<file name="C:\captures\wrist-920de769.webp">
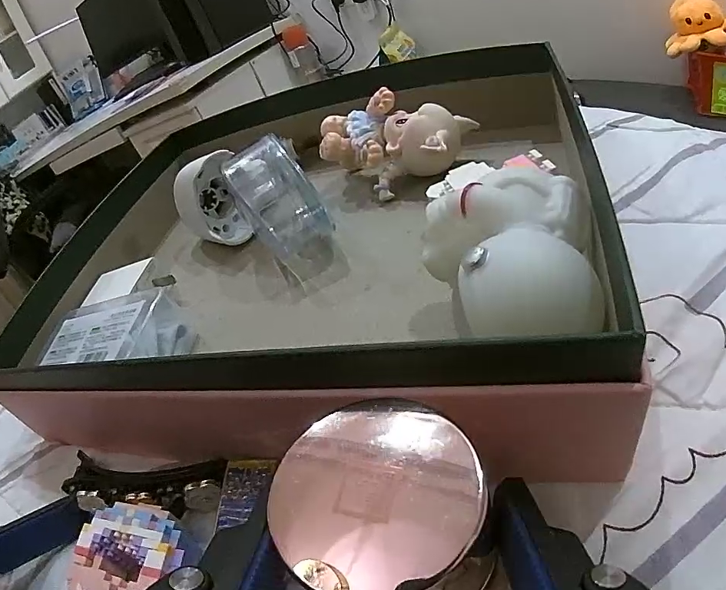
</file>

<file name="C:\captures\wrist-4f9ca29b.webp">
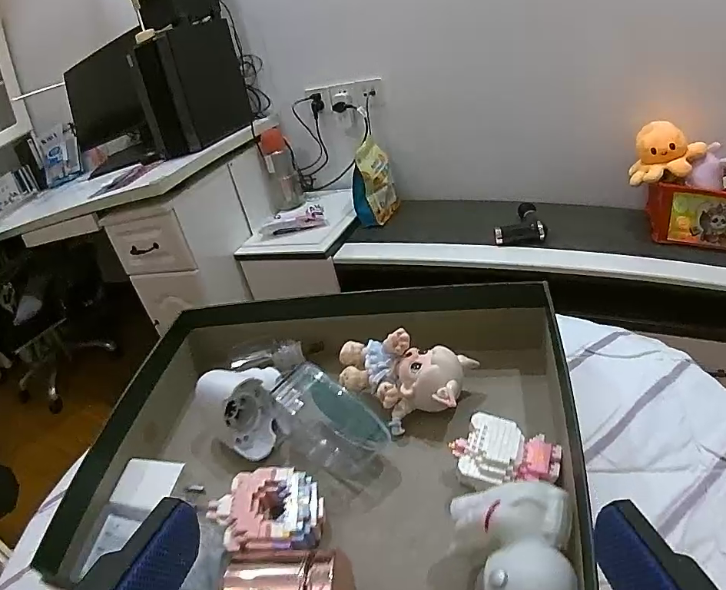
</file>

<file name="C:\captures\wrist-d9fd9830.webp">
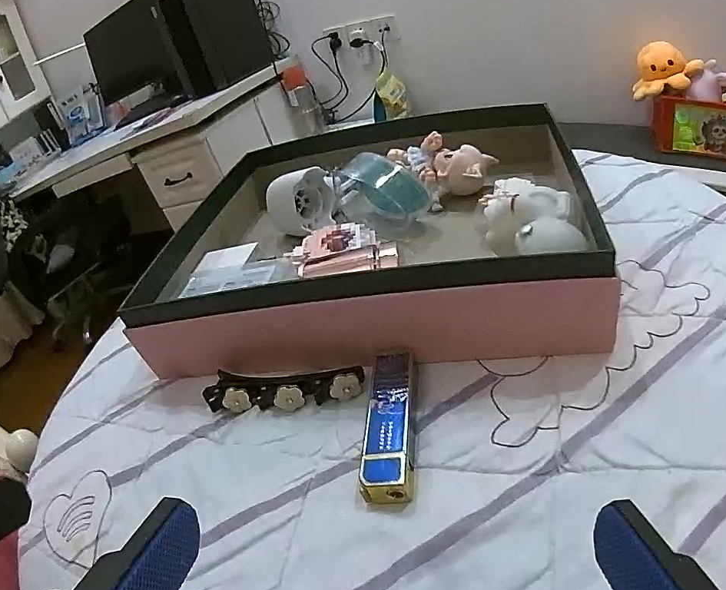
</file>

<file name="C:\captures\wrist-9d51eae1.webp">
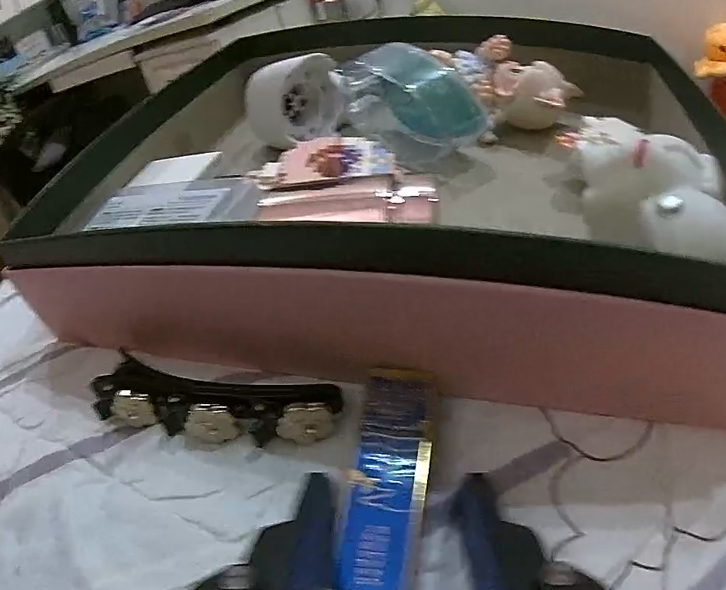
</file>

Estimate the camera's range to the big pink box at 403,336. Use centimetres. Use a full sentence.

From the lens, the big pink box at 403,336 is about 12.0 centimeters away.

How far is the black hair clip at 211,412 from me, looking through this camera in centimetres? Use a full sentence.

The black hair clip at 211,412 lies at roughly 13.0 centimeters from the camera.

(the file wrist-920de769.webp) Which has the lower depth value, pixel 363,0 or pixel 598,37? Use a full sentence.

In the depth comparison of pixel 363,0 and pixel 598,37, the closer one is pixel 598,37.

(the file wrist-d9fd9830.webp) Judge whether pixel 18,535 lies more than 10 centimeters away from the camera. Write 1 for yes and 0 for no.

1

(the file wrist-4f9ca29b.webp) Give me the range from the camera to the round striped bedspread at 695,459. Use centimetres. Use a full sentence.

Looking through the camera, the round striped bedspread at 695,459 is about 20.7 centimeters away.

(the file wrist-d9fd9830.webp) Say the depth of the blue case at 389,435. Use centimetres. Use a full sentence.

The depth of the blue case at 389,435 is 19.4 centimeters.

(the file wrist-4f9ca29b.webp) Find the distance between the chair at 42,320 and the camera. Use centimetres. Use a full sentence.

The estimated depth of the chair at 42,320 from the camera is 152.5 centimeters.

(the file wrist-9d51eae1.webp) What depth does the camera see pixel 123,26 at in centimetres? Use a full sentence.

Looking through the camera, pixel 123,26 is about 147.5 centimeters away.

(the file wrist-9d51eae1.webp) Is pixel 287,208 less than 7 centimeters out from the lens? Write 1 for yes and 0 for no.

0

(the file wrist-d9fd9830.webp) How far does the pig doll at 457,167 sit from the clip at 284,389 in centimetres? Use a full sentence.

The clip at 284,389 and the pig doll at 457,167 are 20.5 centimeters apart.

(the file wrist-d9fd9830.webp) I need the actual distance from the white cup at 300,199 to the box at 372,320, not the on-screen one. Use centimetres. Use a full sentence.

The white cup at 300,199 and the box at 372,320 sit about 15.9 centimeters from each other.

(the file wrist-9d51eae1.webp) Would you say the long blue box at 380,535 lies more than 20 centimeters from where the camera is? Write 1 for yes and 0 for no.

0

